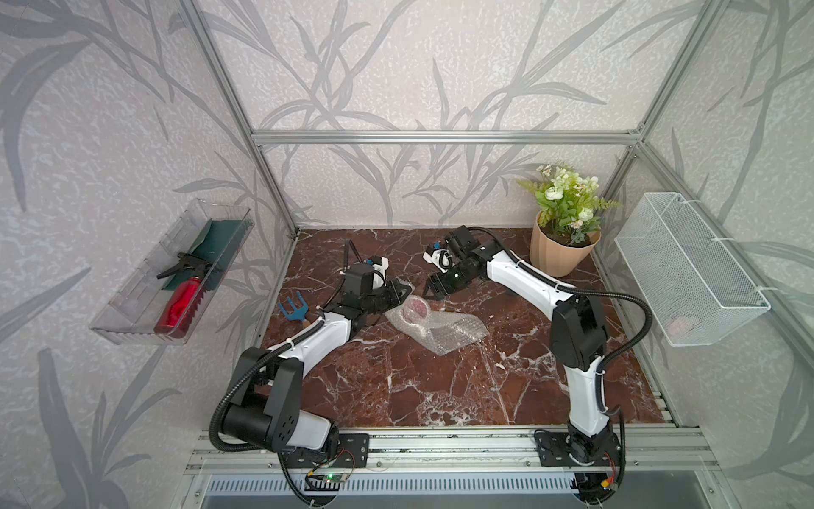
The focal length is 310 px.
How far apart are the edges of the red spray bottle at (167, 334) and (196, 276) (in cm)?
13.2
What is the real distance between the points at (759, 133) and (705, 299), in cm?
36.5
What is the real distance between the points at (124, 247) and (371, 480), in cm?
70.1
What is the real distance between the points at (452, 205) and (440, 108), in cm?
37.1
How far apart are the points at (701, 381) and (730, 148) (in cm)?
56.2
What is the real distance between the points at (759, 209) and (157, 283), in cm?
125.0
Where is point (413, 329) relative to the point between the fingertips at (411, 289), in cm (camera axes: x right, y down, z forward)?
0.5, 11.4, 0.5
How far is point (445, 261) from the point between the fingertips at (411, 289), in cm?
13.1
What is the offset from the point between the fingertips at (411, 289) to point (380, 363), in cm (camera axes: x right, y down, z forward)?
-9.0, 21.2, 1.1
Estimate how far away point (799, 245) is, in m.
0.575
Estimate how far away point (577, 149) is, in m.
1.023
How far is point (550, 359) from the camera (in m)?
0.901
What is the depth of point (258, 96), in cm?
88.3
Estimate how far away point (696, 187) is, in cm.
79.1
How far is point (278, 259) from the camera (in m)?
1.182
